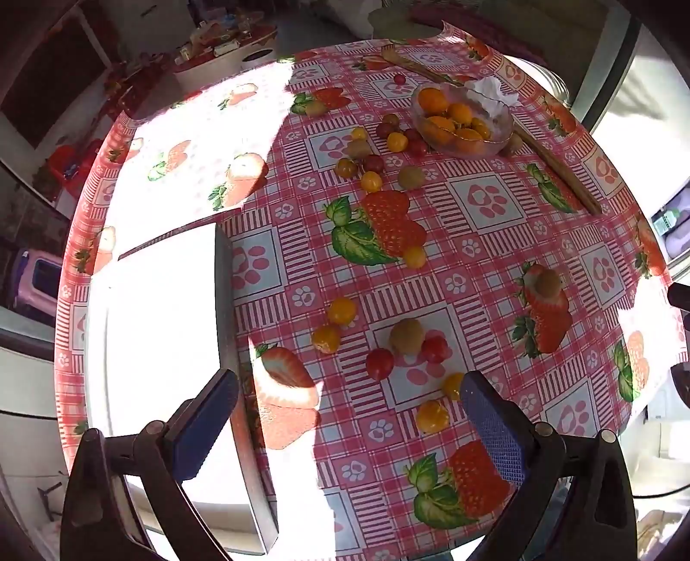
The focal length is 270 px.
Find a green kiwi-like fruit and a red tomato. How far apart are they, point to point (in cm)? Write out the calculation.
Green kiwi-like fruit: pixel (408, 335), depth ~ 18.1 cm
Red tomato: pixel (380, 364), depth ~ 18.1 cm
Gap across the image ~ 2.8 cm
Depth gap = 18.1 - 18.1 = 0.0 cm
Straight-line distance = sqrt(gap across the image**2 + depth gap**2) = sqrt(2.8**2 + 0.0**2) = 2.8 cm
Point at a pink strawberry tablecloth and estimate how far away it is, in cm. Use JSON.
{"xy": [483, 203], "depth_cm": 23.4}
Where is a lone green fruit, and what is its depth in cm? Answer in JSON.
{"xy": [548, 283], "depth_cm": 20.2}
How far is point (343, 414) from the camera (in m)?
0.187
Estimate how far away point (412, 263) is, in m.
0.209
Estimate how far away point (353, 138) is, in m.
0.261
